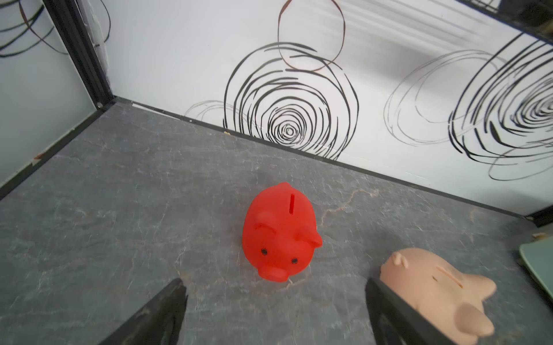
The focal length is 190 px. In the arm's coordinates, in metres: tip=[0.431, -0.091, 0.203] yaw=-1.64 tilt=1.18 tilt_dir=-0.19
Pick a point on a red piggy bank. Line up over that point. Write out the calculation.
Red piggy bank: at (281, 239)
Where the gripper would land: (232, 323)
Error right in the picture ≈ 0.036 m
Error up in the picture ≈ 0.067 m
Picture right, in the arm's axes = (cos(yaw), sin(yaw)) = (cos(-1.64), sin(-1.64)) = (-0.069, -0.998)
Picture up, in the arm's axes = (-sin(yaw), cos(yaw)) = (0.998, -0.069)
Move = error right × picture right + error up × picture up = 0.036 × (-0.069, -0.998) + 0.067 × (0.998, -0.069) = (0.064, -0.041) m
Goal = tip + move = (0.431, -0.091) + (0.064, -0.041) = (0.495, -0.132) m
Distance to move = √(0.064² + (-0.041)²) = 0.076 m
Lined up before moving (within 0.02 m)? 0.076 ≥ 0.02, so no
